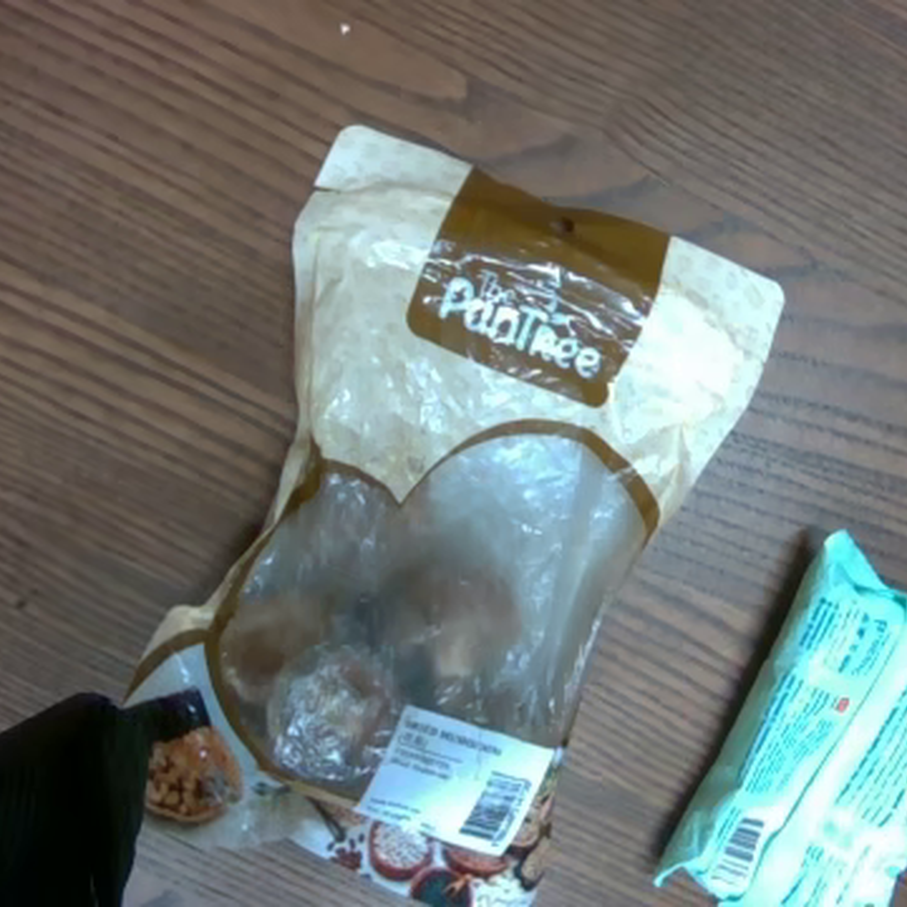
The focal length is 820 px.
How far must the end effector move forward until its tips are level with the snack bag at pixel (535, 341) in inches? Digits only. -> 6.8
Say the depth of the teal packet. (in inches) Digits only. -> 10.3
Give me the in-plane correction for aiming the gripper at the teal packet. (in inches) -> 3.5 to the right / 6.0 down
